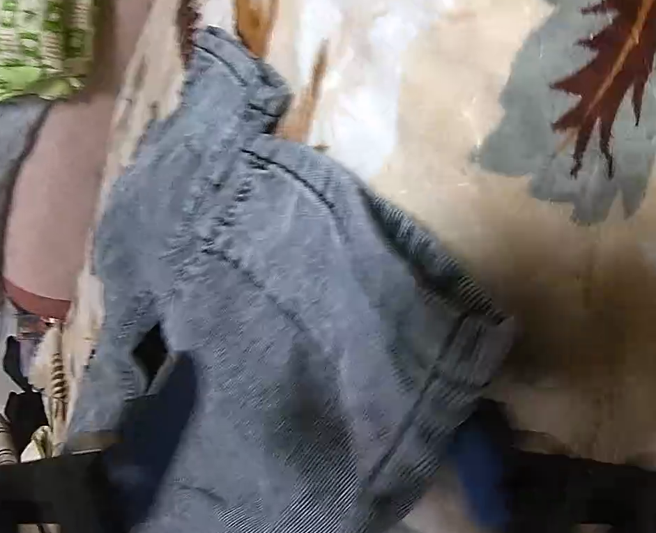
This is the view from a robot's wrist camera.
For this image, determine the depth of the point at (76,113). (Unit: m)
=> 0.574 metres
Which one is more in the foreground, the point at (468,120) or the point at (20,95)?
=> the point at (468,120)
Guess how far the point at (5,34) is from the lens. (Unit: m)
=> 0.402 metres
